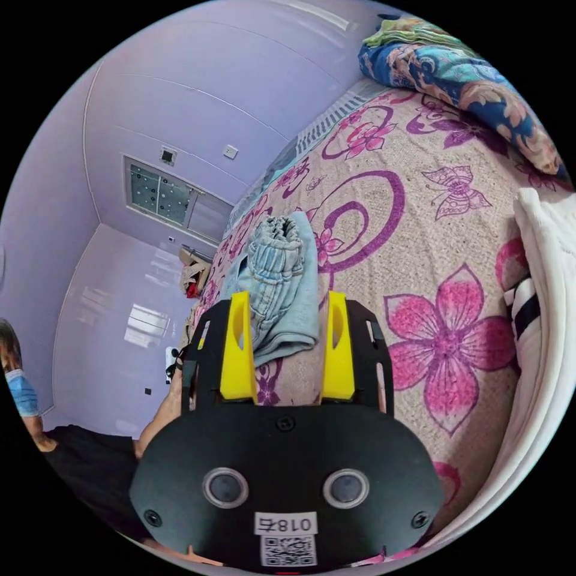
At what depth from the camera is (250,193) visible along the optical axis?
1.053 meters

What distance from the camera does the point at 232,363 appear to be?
0.071m

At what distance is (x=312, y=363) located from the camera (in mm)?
182

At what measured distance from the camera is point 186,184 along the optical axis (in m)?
1.186

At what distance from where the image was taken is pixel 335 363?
0.071 meters

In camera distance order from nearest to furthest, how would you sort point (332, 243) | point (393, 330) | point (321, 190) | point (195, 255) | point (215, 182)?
point (393, 330) → point (332, 243) → point (321, 190) → point (215, 182) → point (195, 255)

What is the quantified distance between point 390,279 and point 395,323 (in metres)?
0.043

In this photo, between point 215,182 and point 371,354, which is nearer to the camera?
point 371,354

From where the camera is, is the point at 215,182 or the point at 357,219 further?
the point at 215,182

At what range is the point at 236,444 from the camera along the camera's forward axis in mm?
38

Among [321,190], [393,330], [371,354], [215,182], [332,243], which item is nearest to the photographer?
[371,354]

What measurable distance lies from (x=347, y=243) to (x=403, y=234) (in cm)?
7.4

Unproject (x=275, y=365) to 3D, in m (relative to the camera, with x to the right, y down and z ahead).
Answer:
(-0.020, 0.101, 0.235)

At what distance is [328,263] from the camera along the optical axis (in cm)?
22.0

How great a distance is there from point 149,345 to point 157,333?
0.216 metres

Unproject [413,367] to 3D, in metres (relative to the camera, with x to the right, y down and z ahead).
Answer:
(0.093, 0.054, 0.100)

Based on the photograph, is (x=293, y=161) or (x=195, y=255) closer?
(x=293, y=161)

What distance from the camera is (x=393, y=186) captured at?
16.6 cm

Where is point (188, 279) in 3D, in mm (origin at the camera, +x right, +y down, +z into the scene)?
(-1387, -213, 2076)

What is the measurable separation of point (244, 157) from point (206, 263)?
63.46 inches

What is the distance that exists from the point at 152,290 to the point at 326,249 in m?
2.793

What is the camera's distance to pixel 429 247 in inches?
4.72

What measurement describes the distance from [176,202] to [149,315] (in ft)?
5.342
